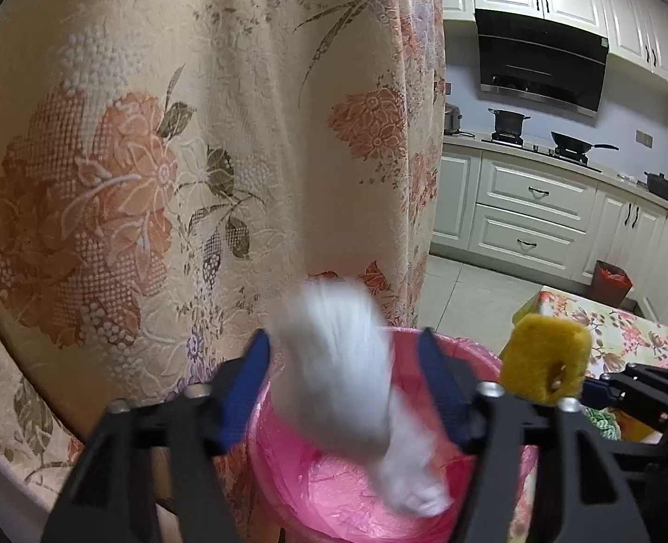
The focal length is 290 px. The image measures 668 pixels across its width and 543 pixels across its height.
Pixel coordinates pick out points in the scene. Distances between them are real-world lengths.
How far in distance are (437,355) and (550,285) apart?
1.888 metres

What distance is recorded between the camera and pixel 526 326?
144mm

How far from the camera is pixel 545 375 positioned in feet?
0.416

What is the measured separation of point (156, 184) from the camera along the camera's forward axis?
94 millimetres

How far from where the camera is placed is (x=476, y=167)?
141.2 cm

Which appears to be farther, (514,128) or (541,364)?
(514,128)

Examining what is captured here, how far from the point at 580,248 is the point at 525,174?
56.6 cm

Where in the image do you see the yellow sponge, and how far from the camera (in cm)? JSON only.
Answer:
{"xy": [544, 358], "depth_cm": 12.9}

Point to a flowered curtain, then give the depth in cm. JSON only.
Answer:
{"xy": [182, 166], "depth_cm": 11.8}

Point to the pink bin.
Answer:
[298, 483]

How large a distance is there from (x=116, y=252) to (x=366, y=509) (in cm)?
34.1

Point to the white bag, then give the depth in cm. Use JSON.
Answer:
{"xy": [340, 389], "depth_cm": 11.8}

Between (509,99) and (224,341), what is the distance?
7.260 ft

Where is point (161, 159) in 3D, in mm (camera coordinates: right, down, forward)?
(-71, -45, 96)

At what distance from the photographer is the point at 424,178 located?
440 mm

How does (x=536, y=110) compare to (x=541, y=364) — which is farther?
(x=536, y=110)

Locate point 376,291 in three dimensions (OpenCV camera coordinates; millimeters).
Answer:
(45, 21, 302)

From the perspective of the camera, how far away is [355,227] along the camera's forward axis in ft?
0.840

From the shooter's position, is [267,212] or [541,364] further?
[267,212]

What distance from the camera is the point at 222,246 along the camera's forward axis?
168 mm

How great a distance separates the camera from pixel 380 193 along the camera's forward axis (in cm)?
24.8
